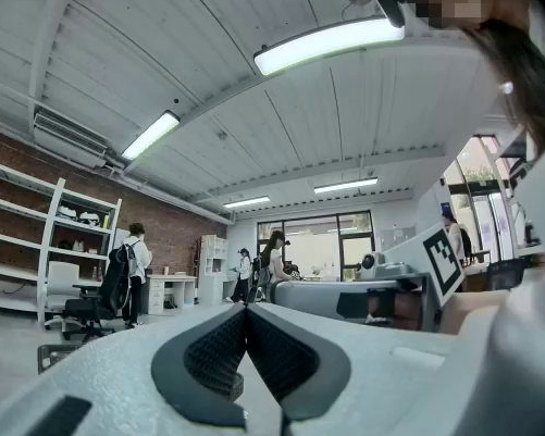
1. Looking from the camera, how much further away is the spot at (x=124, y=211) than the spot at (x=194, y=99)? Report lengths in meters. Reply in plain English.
The extra depth of the spot at (x=124, y=211) over the spot at (x=194, y=99) is 0.99 m.
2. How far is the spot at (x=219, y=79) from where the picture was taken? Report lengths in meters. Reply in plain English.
From where the picture was taken, the spot at (x=219, y=79) is about 1.38 m away.
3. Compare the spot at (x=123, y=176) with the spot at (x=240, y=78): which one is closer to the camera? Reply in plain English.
Of the spot at (x=123, y=176) and the spot at (x=240, y=78), the camera is closer to the spot at (x=240, y=78).
